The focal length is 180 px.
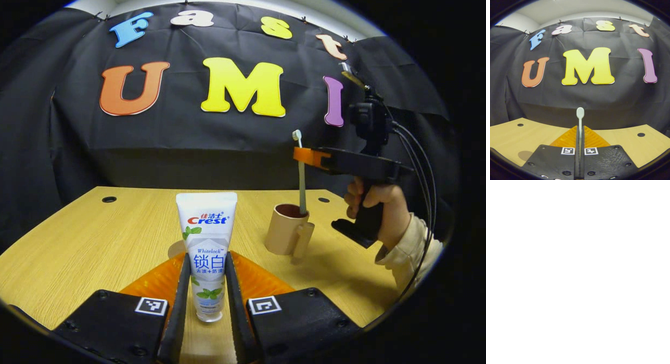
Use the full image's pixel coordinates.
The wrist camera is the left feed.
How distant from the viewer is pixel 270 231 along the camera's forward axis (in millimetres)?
330

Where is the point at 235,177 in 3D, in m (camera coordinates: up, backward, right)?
(0.018, -0.681, -0.028)

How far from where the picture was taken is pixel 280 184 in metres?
0.754

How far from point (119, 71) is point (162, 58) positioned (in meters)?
0.188

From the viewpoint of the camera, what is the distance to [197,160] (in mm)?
617

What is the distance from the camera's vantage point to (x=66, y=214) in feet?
0.915

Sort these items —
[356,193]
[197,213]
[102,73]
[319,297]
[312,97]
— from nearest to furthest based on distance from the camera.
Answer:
[319,297] < [197,213] < [356,193] < [102,73] < [312,97]

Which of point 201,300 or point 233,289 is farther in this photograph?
point 201,300

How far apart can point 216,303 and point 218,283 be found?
0.132 ft

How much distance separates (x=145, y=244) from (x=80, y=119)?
0.605m

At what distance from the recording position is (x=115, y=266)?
7.91 inches

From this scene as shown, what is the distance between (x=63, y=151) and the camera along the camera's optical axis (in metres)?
0.393

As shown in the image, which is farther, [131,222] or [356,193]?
[131,222]

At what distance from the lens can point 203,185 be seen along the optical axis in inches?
25.74

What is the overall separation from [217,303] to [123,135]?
0.645 m

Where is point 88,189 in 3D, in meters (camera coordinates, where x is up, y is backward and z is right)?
(-0.036, -0.507, -0.630)

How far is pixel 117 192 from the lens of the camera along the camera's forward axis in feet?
1.645

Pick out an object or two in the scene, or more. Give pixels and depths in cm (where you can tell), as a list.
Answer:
- brown coaster (175, 250)
- wooden desk (92, 244): 22.4 cm
- white toothpaste tube (206, 229): 11.5 cm
- tan cup (284, 232): 30.3 cm
- pale toothbrush (301, 177)
